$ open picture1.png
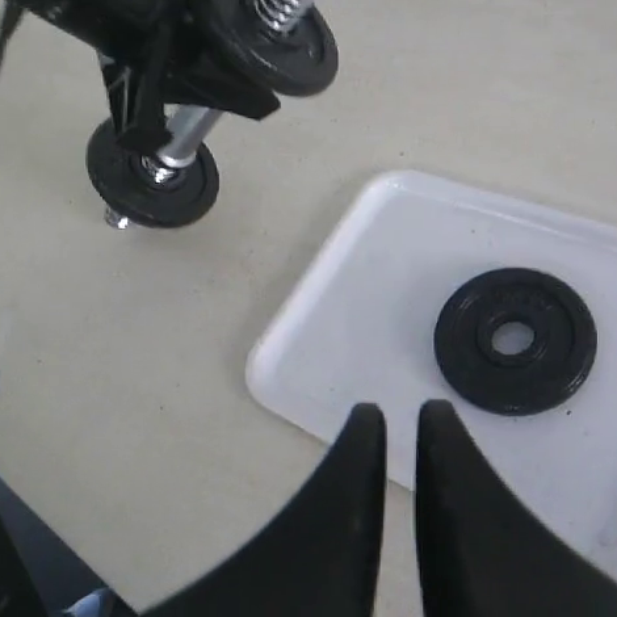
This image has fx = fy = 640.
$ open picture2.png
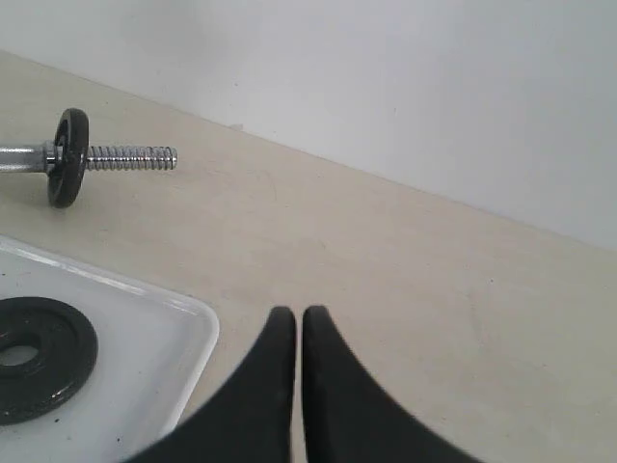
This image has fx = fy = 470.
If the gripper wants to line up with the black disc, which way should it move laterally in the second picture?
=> Left
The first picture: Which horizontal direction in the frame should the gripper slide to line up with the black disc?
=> Right
